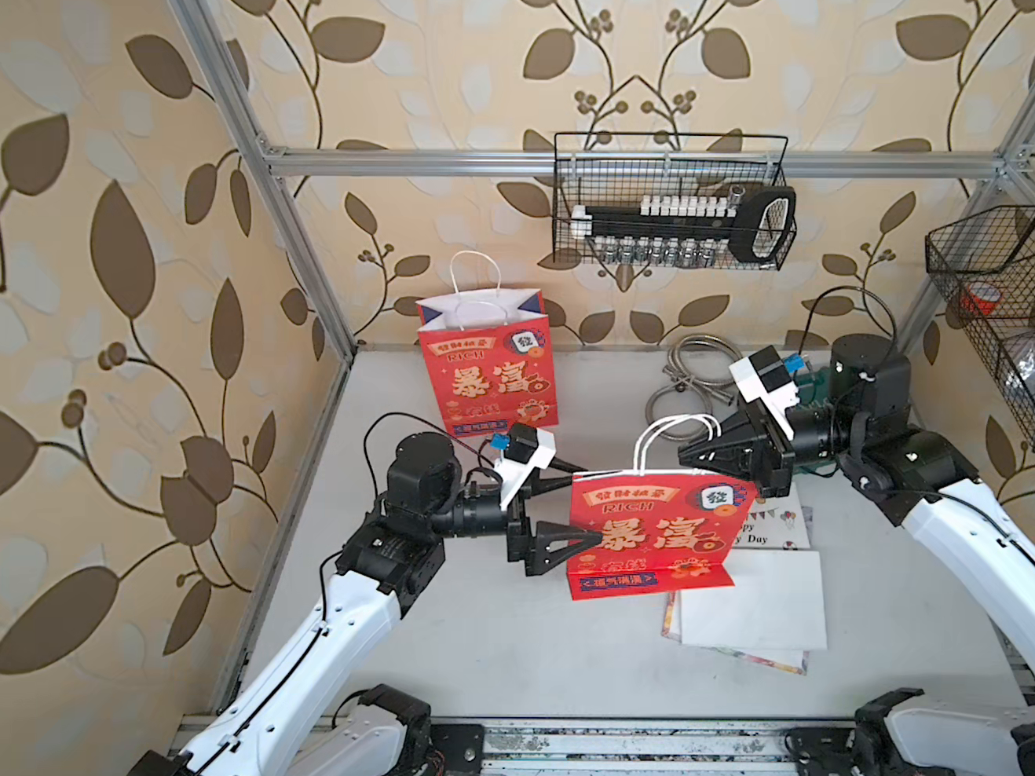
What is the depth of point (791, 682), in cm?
82.2
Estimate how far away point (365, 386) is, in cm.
121.9
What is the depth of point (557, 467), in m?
0.683
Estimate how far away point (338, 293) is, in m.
1.164
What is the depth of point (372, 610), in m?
0.509
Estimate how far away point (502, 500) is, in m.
0.608
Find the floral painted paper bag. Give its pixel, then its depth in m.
(795, 660), 0.832 m
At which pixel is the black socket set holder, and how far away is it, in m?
(758, 225), 0.852 m
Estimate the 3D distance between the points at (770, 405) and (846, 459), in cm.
8.9
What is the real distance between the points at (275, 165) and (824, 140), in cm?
88.1
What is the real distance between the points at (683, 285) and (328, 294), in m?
0.702
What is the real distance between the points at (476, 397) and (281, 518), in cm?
41.5
